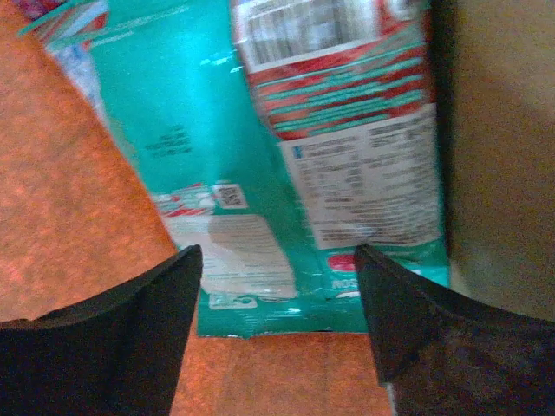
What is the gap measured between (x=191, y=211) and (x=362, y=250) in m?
0.075

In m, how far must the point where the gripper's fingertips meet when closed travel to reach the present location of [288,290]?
0.027

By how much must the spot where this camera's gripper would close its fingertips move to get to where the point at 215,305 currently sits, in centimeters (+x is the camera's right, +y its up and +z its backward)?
(-3.4, -3.2, -3.3)

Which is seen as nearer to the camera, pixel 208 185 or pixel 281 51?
pixel 281 51

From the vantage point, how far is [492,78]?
8.0 cm

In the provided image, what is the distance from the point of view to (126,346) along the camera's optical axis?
8.1 centimetres

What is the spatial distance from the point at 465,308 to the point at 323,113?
66 millimetres

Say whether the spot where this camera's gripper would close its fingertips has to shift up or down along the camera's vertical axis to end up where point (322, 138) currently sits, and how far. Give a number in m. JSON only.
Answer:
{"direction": "up", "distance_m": 0.042}

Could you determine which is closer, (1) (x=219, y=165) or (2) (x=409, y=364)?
(2) (x=409, y=364)

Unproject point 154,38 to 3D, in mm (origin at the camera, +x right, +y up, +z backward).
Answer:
(-40, 55, -107)

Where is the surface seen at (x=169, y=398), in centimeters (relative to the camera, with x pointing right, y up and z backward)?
(-3.7, -6.2, -11.1)

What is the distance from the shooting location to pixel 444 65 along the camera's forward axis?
10.0 centimetres

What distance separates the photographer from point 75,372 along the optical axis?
62mm

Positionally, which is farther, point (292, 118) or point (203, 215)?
point (203, 215)

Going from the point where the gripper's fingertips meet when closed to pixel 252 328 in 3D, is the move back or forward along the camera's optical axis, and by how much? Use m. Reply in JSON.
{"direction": "forward", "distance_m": 0.037}

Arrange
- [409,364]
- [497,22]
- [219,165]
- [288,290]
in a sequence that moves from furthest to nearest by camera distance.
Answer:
1. [288,290]
2. [219,165]
3. [409,364]
4. [497,22]

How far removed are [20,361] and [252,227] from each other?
100 millimetres

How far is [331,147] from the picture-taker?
0.366 ft

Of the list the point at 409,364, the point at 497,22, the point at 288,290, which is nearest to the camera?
the point at 497,22

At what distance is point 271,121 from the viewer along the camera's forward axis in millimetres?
110

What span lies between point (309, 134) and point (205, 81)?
0.038 metres

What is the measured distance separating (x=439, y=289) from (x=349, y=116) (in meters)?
0.057

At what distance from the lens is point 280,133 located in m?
0.112

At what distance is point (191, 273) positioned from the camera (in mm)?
136

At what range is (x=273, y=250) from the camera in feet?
0.501

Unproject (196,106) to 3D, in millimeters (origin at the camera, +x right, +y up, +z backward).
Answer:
(-29, 36, -116)

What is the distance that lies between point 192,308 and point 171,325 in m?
0.024
